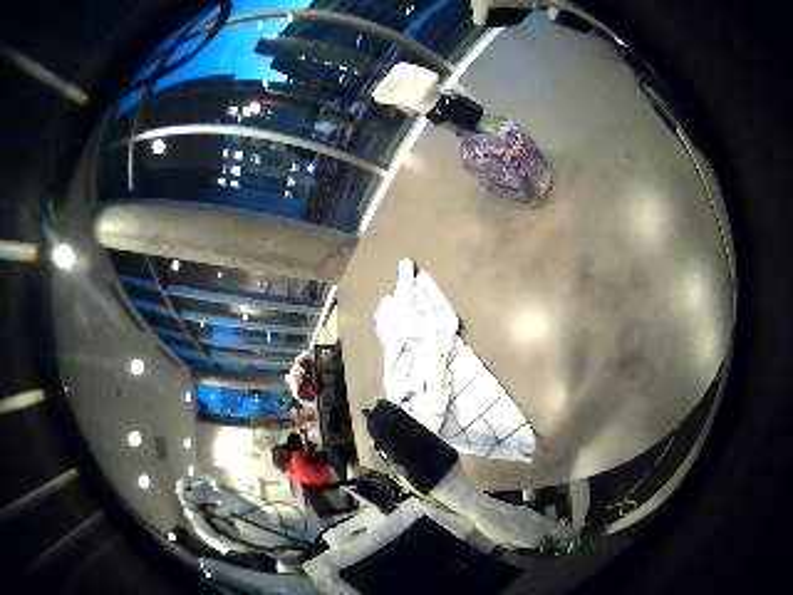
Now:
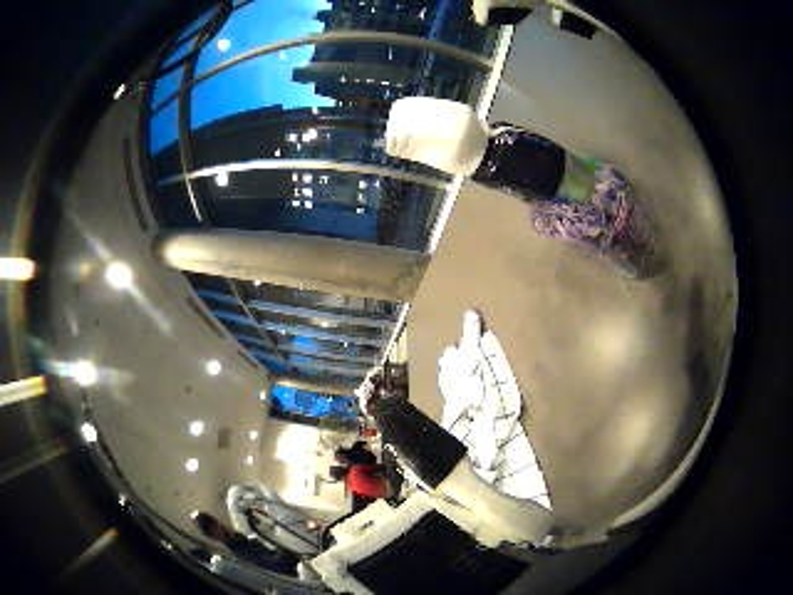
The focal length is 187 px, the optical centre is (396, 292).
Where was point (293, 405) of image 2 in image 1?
[220, 406]
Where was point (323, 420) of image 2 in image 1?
[254, 419]
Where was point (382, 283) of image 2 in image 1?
[310, 262]
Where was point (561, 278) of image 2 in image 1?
[481, 217]
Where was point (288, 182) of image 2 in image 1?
[220, 157]
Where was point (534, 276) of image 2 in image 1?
[459, 220]
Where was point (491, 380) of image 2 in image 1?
[428, 306]
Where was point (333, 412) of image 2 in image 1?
[262, 411]
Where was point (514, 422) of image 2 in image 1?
[454, 336]
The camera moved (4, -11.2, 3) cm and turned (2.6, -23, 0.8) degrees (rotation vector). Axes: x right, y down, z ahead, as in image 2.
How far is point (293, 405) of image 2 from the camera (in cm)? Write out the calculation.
Same point in image 1: (220, 406)
Lens distortion: too large to triangulate
Depth: about 543.7 cm
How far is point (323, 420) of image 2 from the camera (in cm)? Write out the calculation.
Same point in image 1: (254, 419)
Lens distortion: too large to triangulate
Depth: about 526.1 cm
